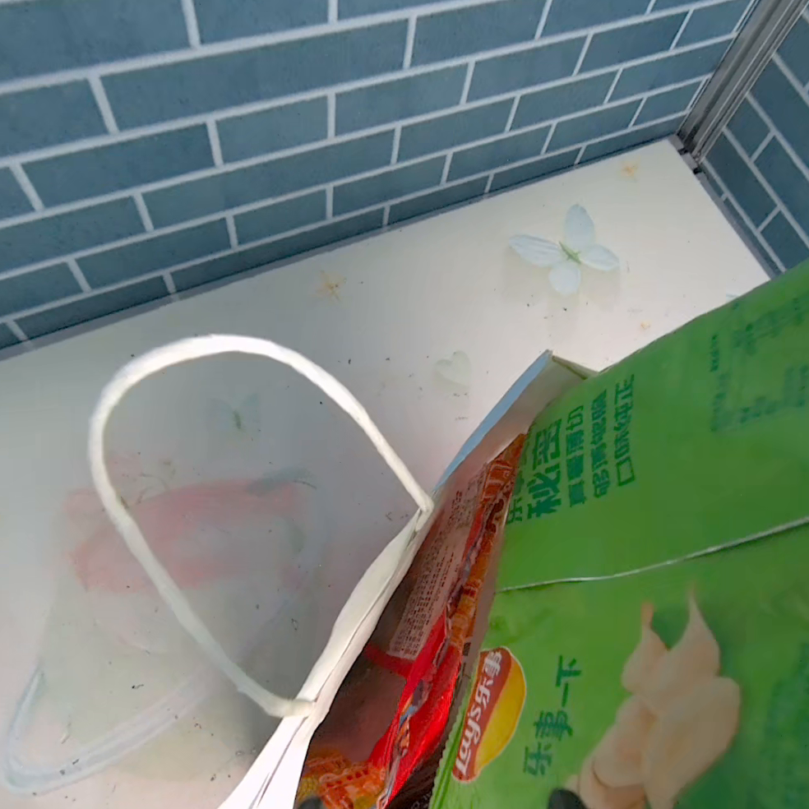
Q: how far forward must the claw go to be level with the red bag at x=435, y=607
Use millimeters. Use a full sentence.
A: To be level with the red bag at x=435, y=607, the gripper must still advance 134 mm.
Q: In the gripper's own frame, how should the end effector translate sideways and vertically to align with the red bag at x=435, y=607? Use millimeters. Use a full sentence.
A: Aligning the claw with the red bag at x=435, y=607 in the gripper's own frame takes 1 mm to the left and 67 mm down.
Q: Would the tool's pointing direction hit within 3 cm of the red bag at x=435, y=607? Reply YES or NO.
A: NO.
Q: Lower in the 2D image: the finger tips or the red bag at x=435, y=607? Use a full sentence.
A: In the 2D image, the finger tips appear lower than the red bag at x=435, y=607.
